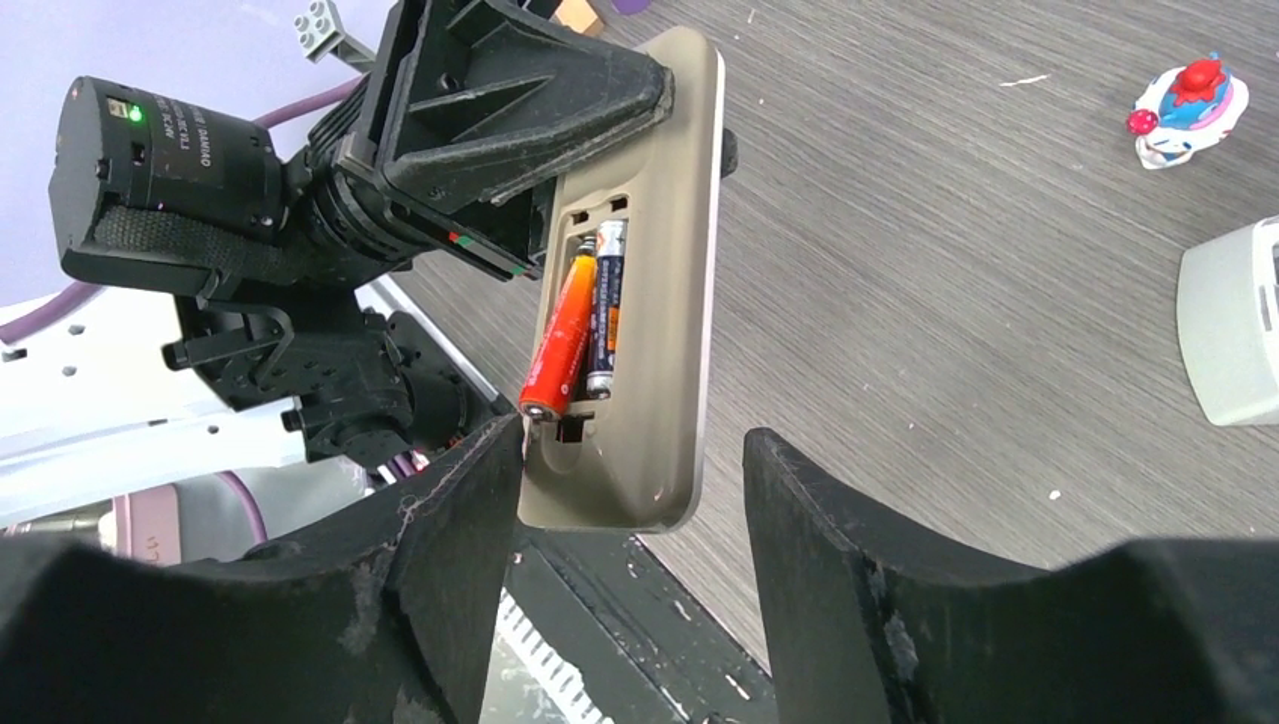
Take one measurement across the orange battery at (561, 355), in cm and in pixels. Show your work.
Actual span: about 4.1 cm
Opposite edges: (537, 419), (597, 264)
Apparent span = sqrt((597 - 537)^2 + (419 - 264)^2) = 166 px
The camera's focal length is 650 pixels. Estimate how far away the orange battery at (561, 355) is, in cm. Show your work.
Distance = focal length * actual span / apparent span = 650 * 4.1 / 166 = 16.1 cm
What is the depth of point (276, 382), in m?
0.300
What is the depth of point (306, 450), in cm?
39.4
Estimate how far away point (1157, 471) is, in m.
0.333
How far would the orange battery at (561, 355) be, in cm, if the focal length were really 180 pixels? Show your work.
Distance = focal length * actual span / apparent span = 180 * 4.1 / 166 = 4.4 cm
